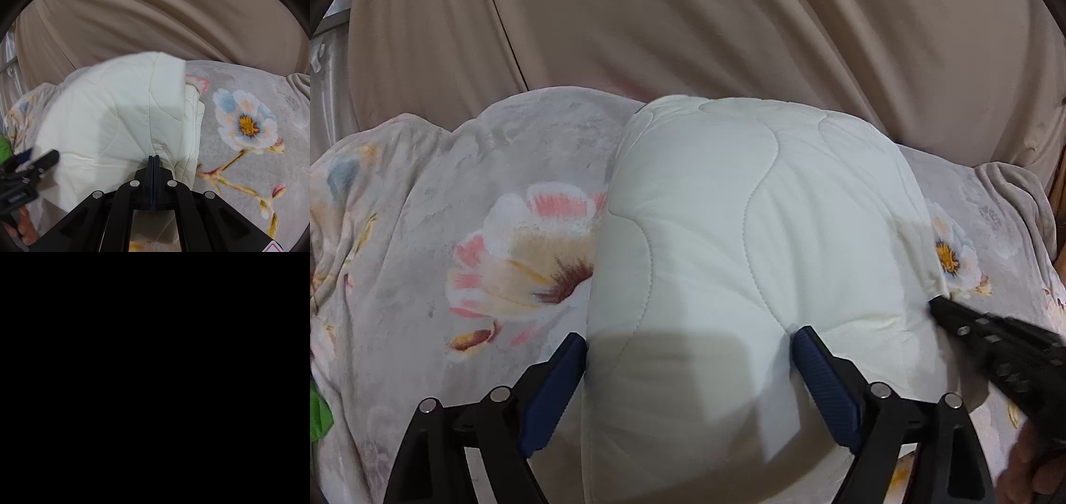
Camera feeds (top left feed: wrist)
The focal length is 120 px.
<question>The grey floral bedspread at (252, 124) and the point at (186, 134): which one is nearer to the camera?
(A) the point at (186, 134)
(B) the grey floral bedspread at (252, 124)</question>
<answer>(A) the point at (186, 134)</answer>
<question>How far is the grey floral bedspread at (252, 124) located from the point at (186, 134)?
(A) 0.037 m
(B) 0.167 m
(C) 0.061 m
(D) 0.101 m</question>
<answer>(B) 0.167 m</answer>
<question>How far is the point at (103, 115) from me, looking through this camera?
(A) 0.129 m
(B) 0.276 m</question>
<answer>(A) 0.129 m</answer>
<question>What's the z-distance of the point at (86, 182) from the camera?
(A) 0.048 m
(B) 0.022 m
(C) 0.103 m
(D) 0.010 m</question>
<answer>(C) 0.103 m</answer>
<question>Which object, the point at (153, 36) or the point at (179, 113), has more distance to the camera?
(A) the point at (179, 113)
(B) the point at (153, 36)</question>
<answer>(B) the point at (153, 36)</answer>
